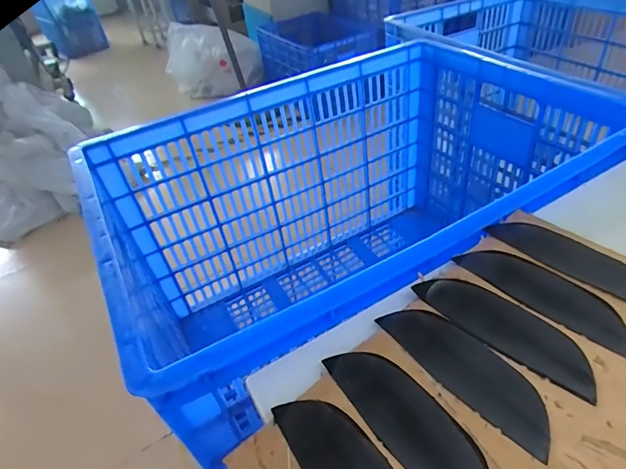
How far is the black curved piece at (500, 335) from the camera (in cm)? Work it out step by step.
Endpoints: (413, 285), (596, 390)
Physical span ≈ 16.8 cm
Apparent span = √((596 − 413)² + (390 − 285)²) = 211 px
Focal length ≈ 420 px
Depth = focal length × physical span ÷ apparent span = 420 × 16.8 ÷ 211 = 33.4 cm
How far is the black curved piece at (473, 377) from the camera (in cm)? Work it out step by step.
Endpoints: (377, 318), (548, 455)
Physical span ≈ 16.3 cm
Apparent span = √((548 − 377)² + (455 − 318)²) = 219 px
Depth = focal length × physical span ÷ apparent span = 420 × 16.3 ÷ 219 = 31.3 cm
